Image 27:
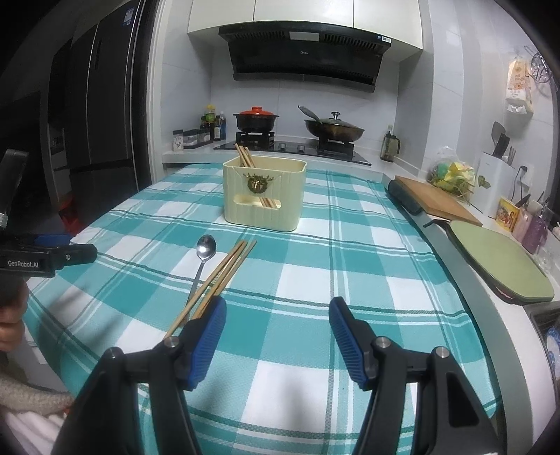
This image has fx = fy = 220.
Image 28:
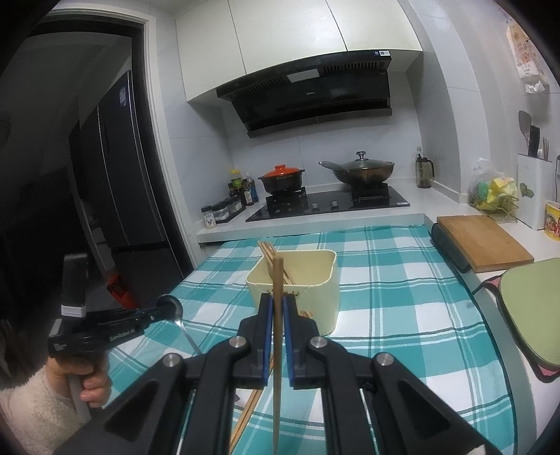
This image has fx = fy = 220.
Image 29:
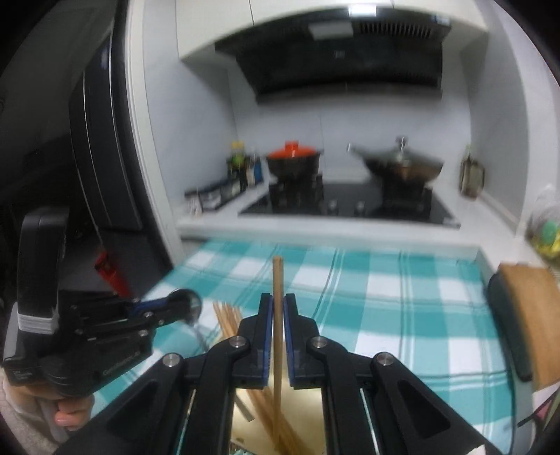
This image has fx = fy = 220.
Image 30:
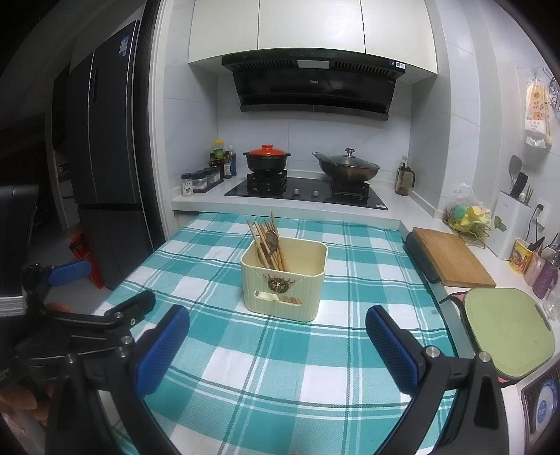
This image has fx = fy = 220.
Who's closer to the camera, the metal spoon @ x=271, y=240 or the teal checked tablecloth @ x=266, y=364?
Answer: The teal checked tablecloth
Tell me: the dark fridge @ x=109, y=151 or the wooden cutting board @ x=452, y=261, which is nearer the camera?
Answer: The wooden cutting board
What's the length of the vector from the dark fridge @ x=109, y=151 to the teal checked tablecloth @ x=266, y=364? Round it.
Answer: Roughly 120 centimeters
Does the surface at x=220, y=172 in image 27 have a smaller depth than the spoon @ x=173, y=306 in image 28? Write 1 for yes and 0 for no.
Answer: 0
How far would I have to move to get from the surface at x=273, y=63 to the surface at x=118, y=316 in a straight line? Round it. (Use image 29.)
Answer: Roughly 98 centimeters
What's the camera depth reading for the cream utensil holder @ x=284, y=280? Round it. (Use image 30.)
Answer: Roughly 38 centimeters
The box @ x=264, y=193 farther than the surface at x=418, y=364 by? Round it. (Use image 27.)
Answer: Roughly 34 centimeters
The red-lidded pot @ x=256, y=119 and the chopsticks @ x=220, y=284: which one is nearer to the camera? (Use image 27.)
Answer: The chopsticks
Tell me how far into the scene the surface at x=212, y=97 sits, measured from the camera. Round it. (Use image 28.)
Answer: Roughly 99 centimeters
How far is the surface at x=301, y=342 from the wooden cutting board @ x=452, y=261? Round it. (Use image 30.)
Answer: Roughly 48 centimeters
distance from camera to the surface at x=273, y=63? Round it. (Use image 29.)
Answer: Roughly 67 centimeters
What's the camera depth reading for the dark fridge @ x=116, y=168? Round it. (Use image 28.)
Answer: Roughly 97 centimeters
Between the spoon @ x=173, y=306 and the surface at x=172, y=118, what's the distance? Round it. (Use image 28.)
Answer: Roughly 100 centimeters
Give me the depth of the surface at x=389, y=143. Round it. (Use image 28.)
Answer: Roughly 106 centimeters
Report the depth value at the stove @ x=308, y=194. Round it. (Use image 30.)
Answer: Roughly 99 centimeters
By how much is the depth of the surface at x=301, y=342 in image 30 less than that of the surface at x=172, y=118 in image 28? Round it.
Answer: 47 centimeters
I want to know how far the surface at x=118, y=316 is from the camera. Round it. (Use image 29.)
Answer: Roughly 15 centimeters
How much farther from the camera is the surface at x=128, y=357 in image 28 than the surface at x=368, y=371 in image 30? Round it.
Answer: 7 centimeters
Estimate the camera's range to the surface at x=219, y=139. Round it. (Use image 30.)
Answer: Roughly 130 centimeters
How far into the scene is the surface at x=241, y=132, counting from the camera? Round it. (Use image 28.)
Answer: Roughly 131 centimeters
